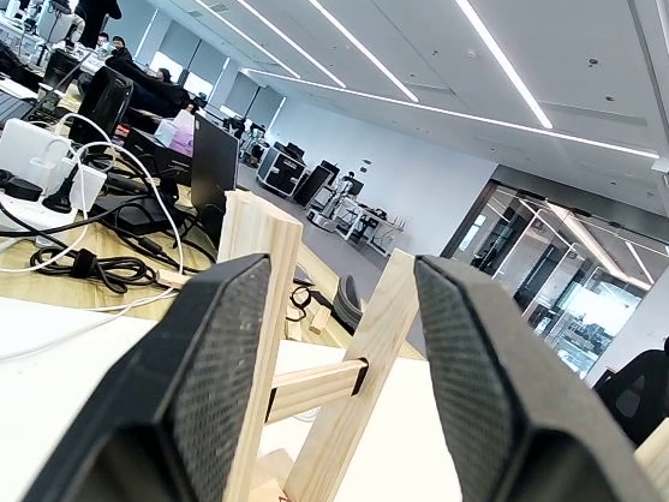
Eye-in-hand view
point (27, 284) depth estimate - 40.4 cm.
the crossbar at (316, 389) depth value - 21.7 cm.
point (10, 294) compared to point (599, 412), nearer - Point (599, 412).
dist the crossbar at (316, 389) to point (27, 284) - 37.7 cm.
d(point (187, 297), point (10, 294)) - 43.0 cm.
